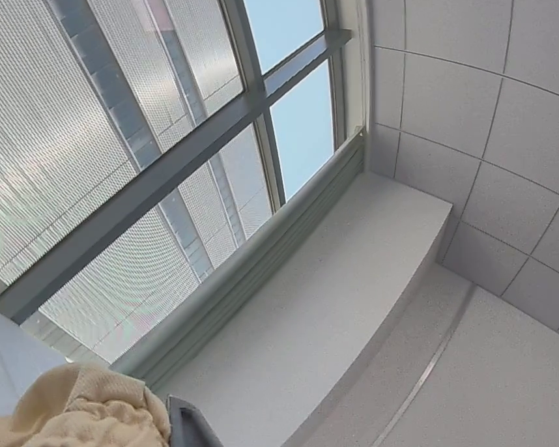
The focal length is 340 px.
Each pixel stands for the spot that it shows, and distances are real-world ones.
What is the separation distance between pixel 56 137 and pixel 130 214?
44.8 centimetres

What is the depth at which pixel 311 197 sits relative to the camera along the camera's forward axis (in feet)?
7.97

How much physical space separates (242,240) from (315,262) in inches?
22.63

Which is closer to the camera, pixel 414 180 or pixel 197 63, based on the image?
pixel 197 63

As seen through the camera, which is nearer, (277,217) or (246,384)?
(246,384)

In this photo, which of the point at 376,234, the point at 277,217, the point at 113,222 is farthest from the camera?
the point at 376,234

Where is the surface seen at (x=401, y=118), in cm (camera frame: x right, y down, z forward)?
(91.9, -74.1, 250.8)

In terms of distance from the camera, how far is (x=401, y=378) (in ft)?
8.54

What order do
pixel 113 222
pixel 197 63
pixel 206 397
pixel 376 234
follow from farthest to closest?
pixel 376 234 → pixel 206 397 → pixel 197 63 → pixel 113 222

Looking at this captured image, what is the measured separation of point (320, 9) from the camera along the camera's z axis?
2.14 m

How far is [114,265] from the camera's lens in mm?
1427

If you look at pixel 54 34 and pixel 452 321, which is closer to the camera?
pixel 54 34

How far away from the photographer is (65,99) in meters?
1.01

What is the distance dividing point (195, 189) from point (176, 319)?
0.73m

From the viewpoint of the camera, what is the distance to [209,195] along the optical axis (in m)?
1.80

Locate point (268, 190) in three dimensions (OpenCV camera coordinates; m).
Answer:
(-0.071, -0.219, 2.301)

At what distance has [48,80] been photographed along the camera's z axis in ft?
3.05

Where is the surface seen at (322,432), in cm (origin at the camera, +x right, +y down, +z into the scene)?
(41.3, 152.4, 236.4)

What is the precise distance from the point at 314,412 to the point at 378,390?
2.917 feet

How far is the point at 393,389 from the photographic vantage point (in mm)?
2556

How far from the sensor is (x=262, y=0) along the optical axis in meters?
1.68

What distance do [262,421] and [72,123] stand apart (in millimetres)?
1804

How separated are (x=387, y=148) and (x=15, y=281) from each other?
8.902 ft
